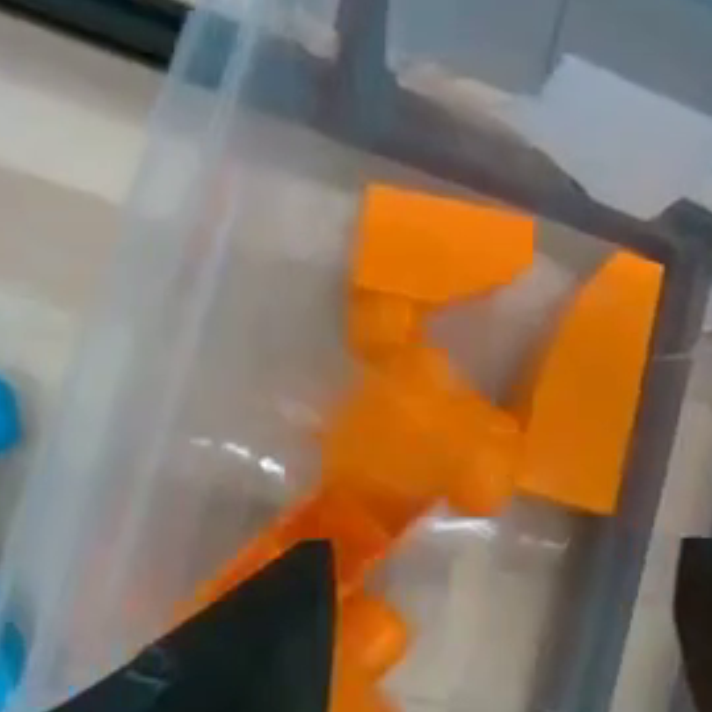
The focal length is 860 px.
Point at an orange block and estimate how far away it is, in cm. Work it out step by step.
Location: (586, 386)
Edge pixels: (558, 499), (612, 256)
Apparent span = sqrt((612 - 558)^2 + (499 - 256)^2) = 249 px
Actual span: about 9.2 cm
Depth = focal length * actual span / apparent span = 860 * 9.2 / 249 = 31.8 cm
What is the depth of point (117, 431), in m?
0.167
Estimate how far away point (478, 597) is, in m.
0.328
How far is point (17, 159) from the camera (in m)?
0.302
